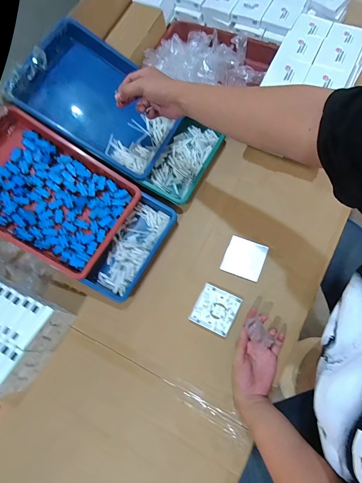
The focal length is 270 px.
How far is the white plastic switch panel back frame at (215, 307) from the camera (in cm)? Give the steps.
Edges: (225, 290), (205, 329)
Real size: about 9.3 cm
Apparent size = sqrt((225 - 205)^2 + (329 - 290)^2) = 44 px
Distance = focal length * real size / apparent size = 270 * 9.3 / 44 = 57.1 cm
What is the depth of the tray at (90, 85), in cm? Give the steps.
Edges: (29, 55), (167, 143)
Real size: about 37.3 cm
Apparent size = sqrt((167 - 29)^2 + (143 - 55)^2) = 164 px
Distance = focal length * real size / apparent size = 270 * 37.3 / 164 = 61.4 cm
